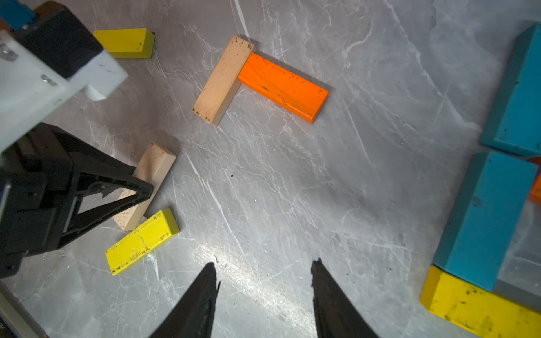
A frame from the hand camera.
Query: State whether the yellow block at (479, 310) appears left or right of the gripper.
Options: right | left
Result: right
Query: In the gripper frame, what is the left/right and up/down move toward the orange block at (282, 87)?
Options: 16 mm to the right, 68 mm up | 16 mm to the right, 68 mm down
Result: 16 mm to the right, 68 mm up
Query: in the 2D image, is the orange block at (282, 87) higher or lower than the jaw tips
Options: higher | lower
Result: higher
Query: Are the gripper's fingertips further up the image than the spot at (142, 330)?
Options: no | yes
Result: yes
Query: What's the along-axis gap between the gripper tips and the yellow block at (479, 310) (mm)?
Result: 16 mm
